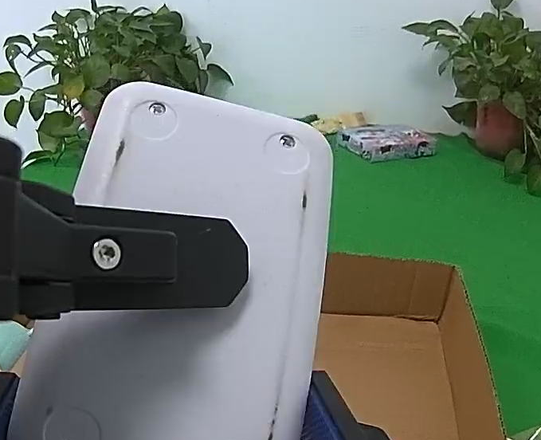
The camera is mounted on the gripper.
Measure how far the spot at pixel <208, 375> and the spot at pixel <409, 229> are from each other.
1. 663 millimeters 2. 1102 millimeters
1.
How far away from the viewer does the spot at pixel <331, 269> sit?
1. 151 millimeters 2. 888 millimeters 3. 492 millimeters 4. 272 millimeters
3.
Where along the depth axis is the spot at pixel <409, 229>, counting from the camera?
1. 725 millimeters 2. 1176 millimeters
1.
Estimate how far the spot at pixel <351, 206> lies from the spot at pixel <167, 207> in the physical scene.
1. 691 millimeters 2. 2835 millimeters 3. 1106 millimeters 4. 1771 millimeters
1.
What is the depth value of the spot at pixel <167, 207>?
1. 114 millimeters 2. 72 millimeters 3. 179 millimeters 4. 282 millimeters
1.
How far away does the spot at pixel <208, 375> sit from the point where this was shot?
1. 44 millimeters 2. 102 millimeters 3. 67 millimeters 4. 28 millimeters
2.
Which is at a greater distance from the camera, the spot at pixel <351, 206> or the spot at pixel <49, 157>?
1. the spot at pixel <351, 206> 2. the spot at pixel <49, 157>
2.
